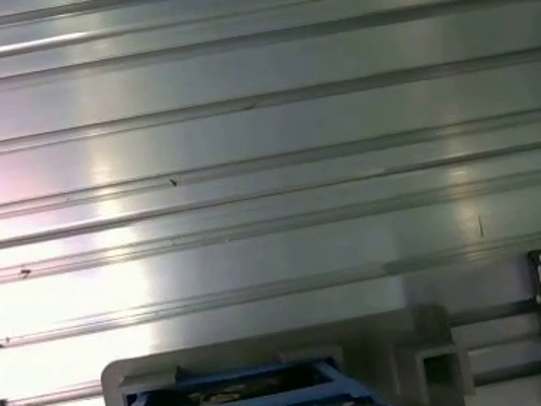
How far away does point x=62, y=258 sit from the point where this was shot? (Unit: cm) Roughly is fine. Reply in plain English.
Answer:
The distance from the camera to point x=62, y=258 is 36 centimeters.
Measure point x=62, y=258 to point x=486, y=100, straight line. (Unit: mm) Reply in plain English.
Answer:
The 3D distance between point x=62, y=258 and point x=486, y=100 comes to 290 millimeters.
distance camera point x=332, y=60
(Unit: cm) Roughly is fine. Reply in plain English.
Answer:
The estimated depth of point x=332, y=60 from the camera is 39 centimeters.
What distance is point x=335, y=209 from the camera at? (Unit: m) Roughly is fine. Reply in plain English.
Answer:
The distance from the camera to point x=335, y=209 is 0.38 meters.
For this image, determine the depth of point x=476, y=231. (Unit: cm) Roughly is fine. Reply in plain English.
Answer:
The range from the camera to point x=476, y=231 is 39 centimeters.
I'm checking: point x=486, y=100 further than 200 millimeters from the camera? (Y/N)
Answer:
Y
